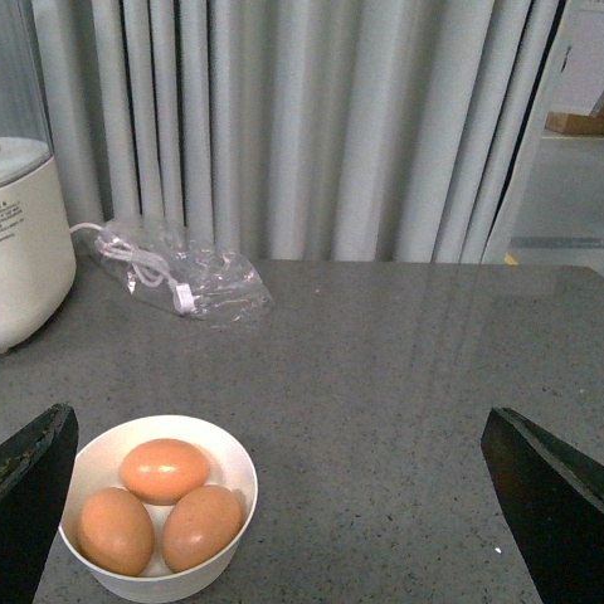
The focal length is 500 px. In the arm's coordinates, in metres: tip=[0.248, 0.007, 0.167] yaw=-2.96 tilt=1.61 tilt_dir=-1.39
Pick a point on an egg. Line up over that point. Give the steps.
Egg: at (117, 534)
Going straight down, the gripper lands: below the picture
Offset right in the picture ≈ -0.076 m
Offset up in the picture ≈ 0.107 m
Picture right, in the arm's axes = (cos(yaw), sin(yaw)) = (cos(-2.96), sin(-2.96)) = (-0.984, -0.181)
Picture up, in the arm's axes = (-sin(yaw), cos(yaw)) = (0.181, -0.984)
Move = offset right * picture right + offset up * picture up = -0.076 * (-0.984, -0.181) + 0.107 * (0.181, -0.984) = (0.094, -0.092) m
New position = tip + move = (0.248, 0.007) + (0.094, -0.092) = (0.342, -0.085) m
Length of the move = sqrt(0.094^2 + (-0.092)^2) = 0.132 m
Already lined up (within 0.02 m)? 0.132 >= 0.02, so no
